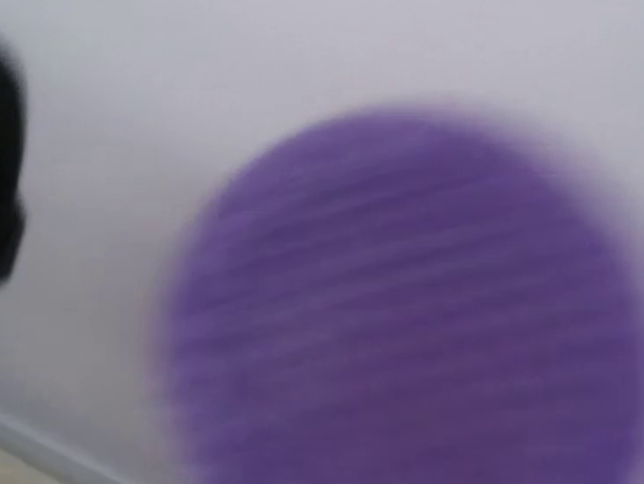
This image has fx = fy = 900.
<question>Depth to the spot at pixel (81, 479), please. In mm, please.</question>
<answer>558 mm</answer>
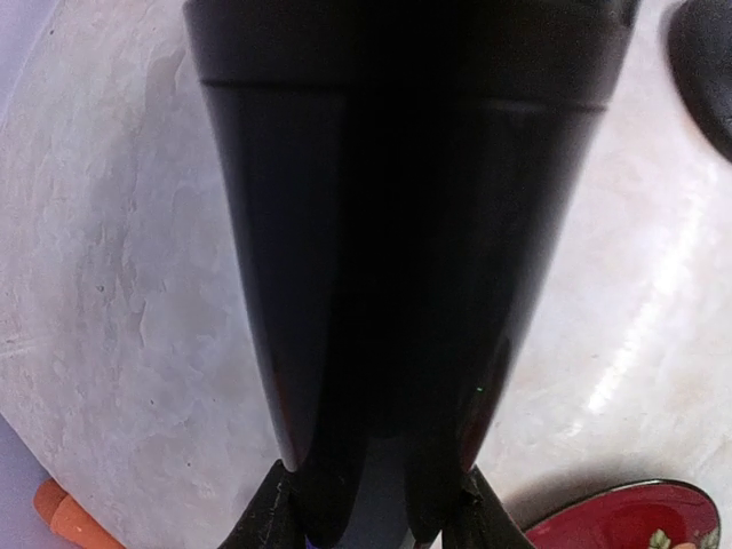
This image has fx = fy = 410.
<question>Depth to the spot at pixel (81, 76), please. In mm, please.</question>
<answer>216 mm</answer>
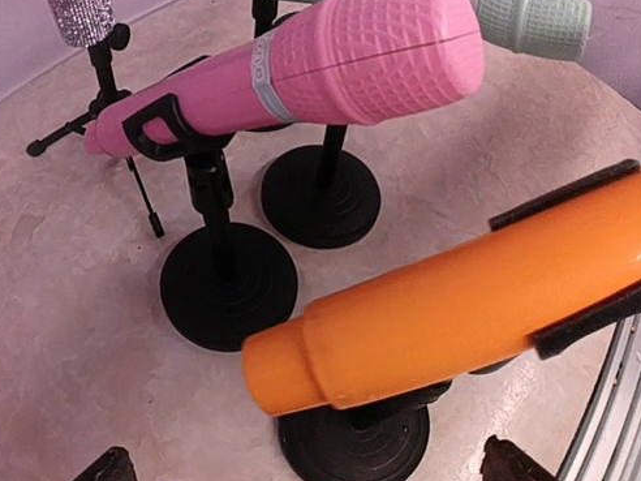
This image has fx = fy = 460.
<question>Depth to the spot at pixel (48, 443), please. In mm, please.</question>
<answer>282 mm</answer>
